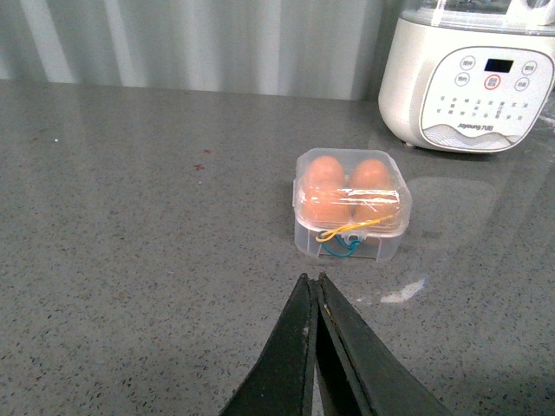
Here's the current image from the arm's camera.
Ignore everything else; how wide is the egg located at [324, 203]? Answer: ~40 mm.
please estimate depth for the box Answer: ~288 mm.
Checking: how far is the egg located at [324, 203] from my camera right now? Answer: ~287 mm.
What's the 3D distance the egg located at [324, 203] to the box located at [351, 195]? Answer: ~24 mm.
